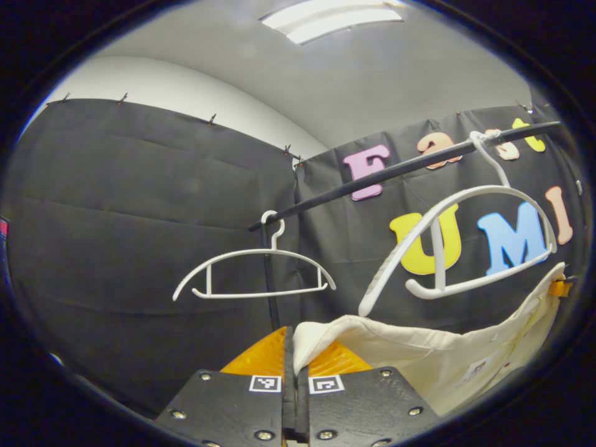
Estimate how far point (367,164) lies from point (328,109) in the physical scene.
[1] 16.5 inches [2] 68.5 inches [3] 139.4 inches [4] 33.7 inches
2

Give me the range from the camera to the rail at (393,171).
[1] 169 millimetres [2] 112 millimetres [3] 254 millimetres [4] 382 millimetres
3

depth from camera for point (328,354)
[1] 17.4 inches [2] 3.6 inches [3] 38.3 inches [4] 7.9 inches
2

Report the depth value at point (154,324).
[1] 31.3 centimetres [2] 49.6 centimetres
2

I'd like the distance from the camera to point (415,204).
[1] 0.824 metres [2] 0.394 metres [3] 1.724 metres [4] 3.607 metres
1

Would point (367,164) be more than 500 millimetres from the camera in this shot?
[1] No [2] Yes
2

